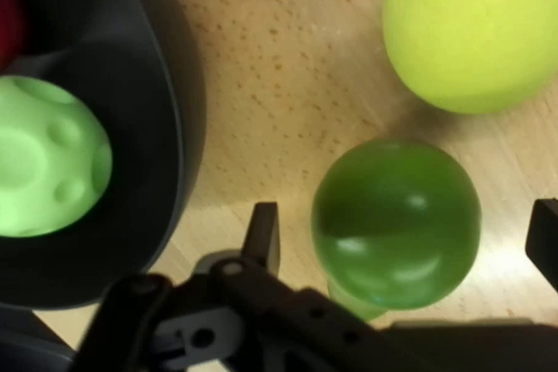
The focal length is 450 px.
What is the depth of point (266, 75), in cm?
19.2
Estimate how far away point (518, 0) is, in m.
0.12
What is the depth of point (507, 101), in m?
0.14
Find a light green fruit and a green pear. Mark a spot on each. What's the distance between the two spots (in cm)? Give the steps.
Light green fruit: at (22, 156), depth: about 16.4 cm
Green pear: at (397, 223), depth: about 14.8 cm
Gap across the image: about 13.5 cm
Depth gap = 16.4 - 14.8 = 1.6 cm
Distance = sqrt(gap across the image^2 + depth gap^2) = sqrt(13.5^2 + 1.6^2) = 13.6 cm
